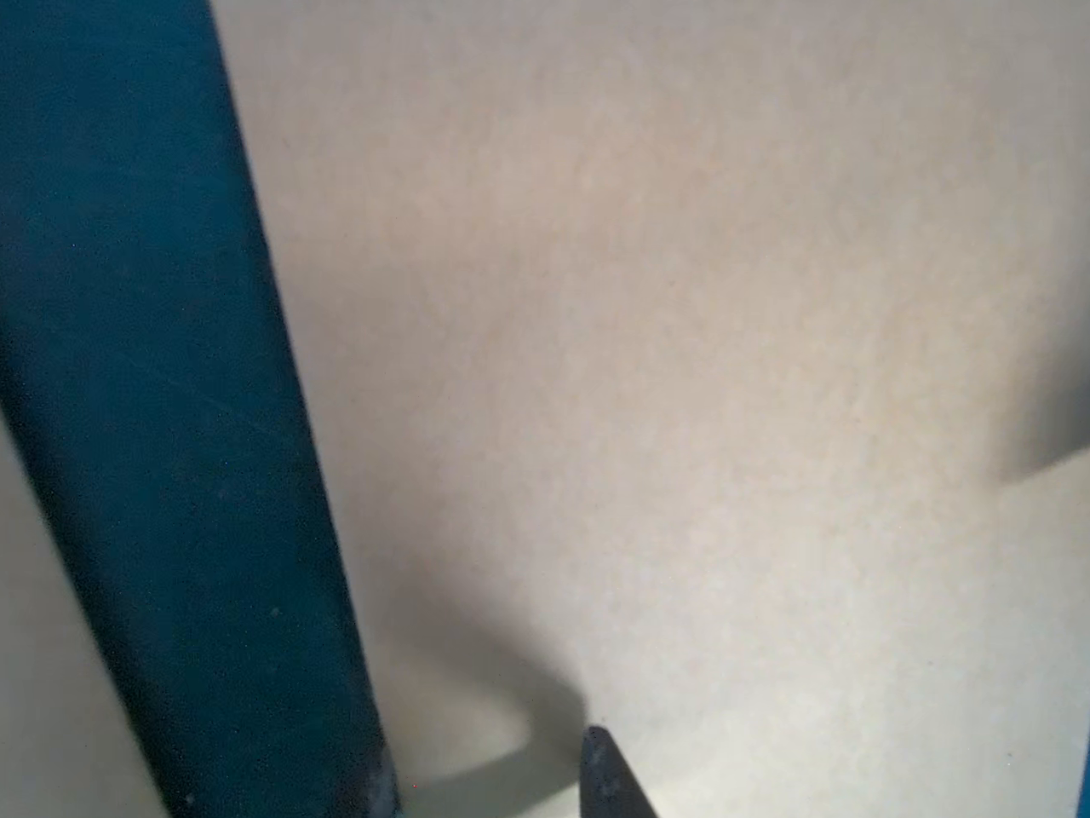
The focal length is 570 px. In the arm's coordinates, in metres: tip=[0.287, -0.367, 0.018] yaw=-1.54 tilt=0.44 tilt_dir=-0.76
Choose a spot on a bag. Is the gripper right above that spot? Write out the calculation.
Bag: pixel (697, 304)
Spot straight below the gripper: (485, 736)
Error right in the image ~ 0.034 m
Error up in the image ~ 0.067 m
Image right, in the arm's axes = (cos(yaw), sin(yaw)) = (cos(-1.54), sin(-1.54)) = (0.031, -1.000)
Image up, in the arm's axes = (-sin(yaw), cos(yaw)) = (1.000, 0.031)
Move = error right * image right + error up * image up = 0.034 * (0.031, -1.000) + 0.067 * (1.000, 0.031) = (0.068, -0.032) m
Goal = tip + move = (0.287, -0.367) + (0.068, -0.032) = (0.355, -0.399) m
Length of the move = sqrt(0.068**2 + (-0.032)**2) = 0.075 m
Lined up (within 0.02 m)? 0.075 >= 0.02, so no
